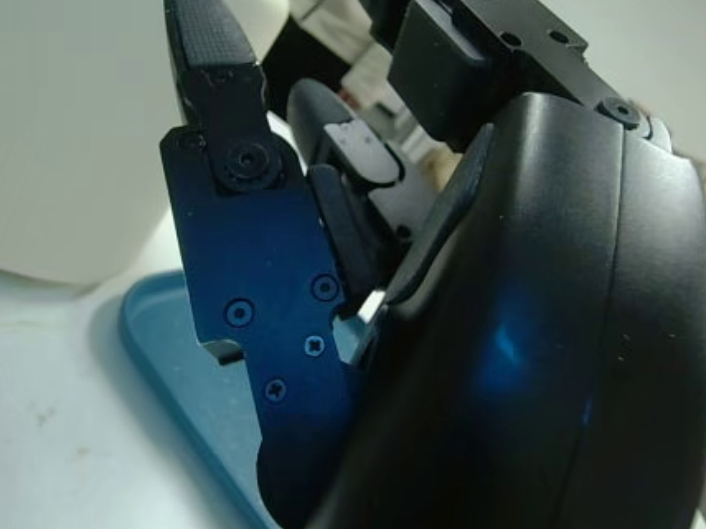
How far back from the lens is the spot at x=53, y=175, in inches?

Around 8.2 in.

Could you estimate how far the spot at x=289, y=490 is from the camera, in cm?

Around 7.2 cm.

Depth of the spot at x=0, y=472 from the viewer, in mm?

Around 183 mm.

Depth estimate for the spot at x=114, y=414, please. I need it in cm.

Around 22.4 cm.

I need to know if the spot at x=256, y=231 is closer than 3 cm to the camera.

No.

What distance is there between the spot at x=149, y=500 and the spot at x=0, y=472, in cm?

Around 5.4 cm.

